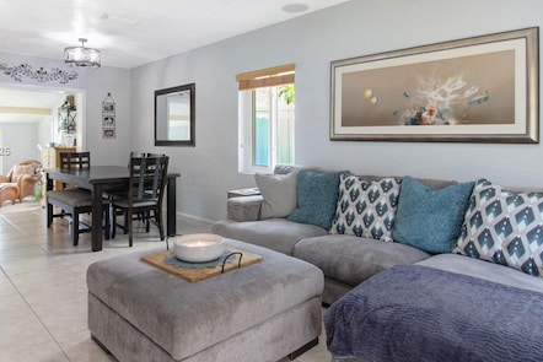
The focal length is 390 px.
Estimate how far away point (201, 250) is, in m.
1.98
